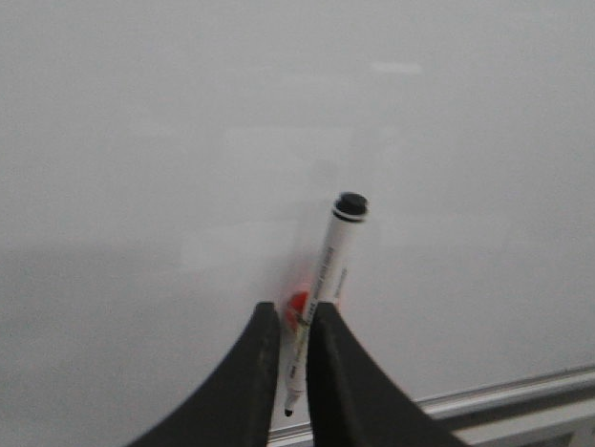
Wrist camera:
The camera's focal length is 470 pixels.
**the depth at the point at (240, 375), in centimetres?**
8.1 centimetres

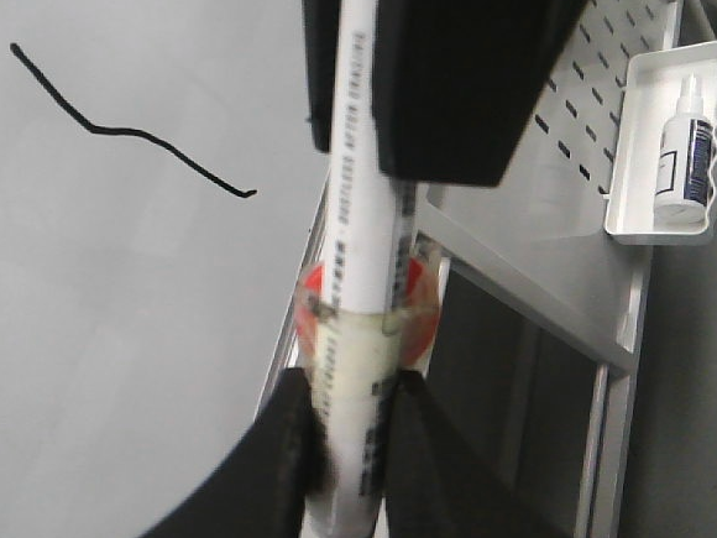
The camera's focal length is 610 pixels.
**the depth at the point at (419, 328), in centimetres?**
11.2 centimetres

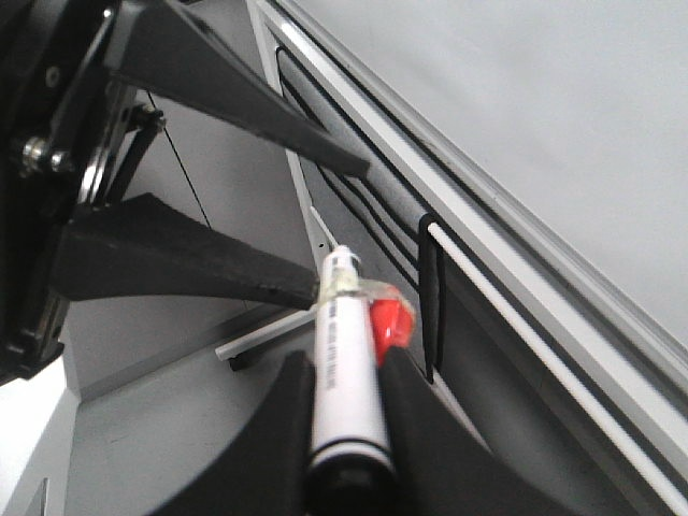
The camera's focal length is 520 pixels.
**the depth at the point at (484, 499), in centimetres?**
6.3 centimetres

